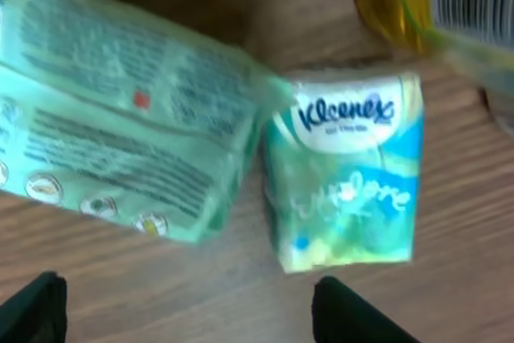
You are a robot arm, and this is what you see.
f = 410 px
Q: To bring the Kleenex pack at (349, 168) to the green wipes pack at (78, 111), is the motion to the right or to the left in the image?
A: left
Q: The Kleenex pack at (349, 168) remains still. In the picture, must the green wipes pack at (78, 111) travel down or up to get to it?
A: down
